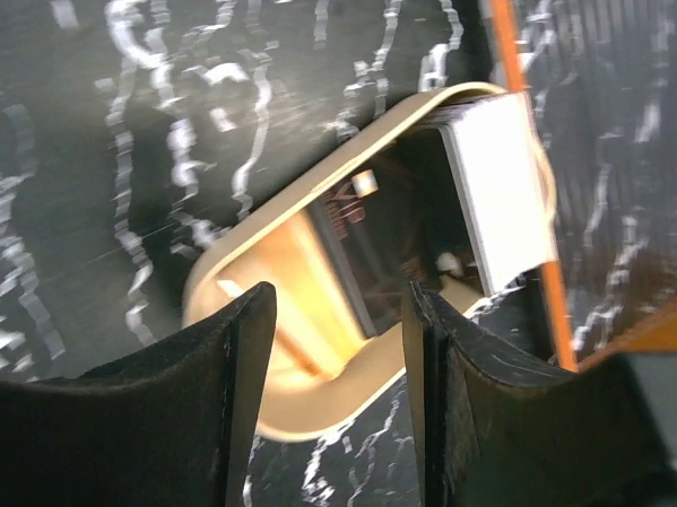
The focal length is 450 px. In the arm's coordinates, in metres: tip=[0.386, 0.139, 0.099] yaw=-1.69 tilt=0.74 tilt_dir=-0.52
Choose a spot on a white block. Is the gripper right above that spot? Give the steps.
White block: at (497, 192)
Spot straight below the gripper: (296, 250)
Error right in the image ≈ 0.082 m
Error up in the image ≈ 0.028 m
Image right, in the arm's axes = (cos(yaw), sin(yaw)) = (cos(-1.69), sin(-1.69)) = (-0.119, -0.993)
Image up, in the arm's axes = (-sin(yaw), cos(yaw)) = (0.993, -0.119)
Move = error right × image right + error up × image up = 0.082 × (-0.119, -0.993) + 0.028 × (0.993, -0.119) = (0.018, -0.085) m
Goal = tip + move = (0.386, 0.139) + (0.018, -0.085) = (0.404, 0.054) m
Length of the move = √(0.018² + (-0.085)²) = 0.087 m
Lined up (within 0.02 m)? 0.087 ≥ 0.02, so no
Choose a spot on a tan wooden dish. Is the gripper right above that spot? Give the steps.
Tan wooden dish: at (329, 411)
Spot straight below the gripper: (296, 250)
Error right in the image ≈ 0.011 m
Error up in the image ≈ -0.078 m
Image right, in the arm's axes = (cos(yaw), sin(yaw)) = (cos(-1.69), sin(-1.69)) = (-0.119, -0.993)
Image up, in the arm's axes = (-sin(yaw), cos(yaw)) = (0.993, -0.119)
Move = error right × image right + error up × image up = 0.011 × (-0.119, -0.993) + (-0.078) × (0.993, -0.119) = (-0.079, -0.002) m
Goal = tip + move = (0.386, 0.139) + (-0.079, -0.002) = (0.307, 0.137) m
Length of the move = √((-0.079)² + (-0.002)²) = 0.079 m
Lined up (within 0.02 m)? 0.079 ≥ 0.02, so no
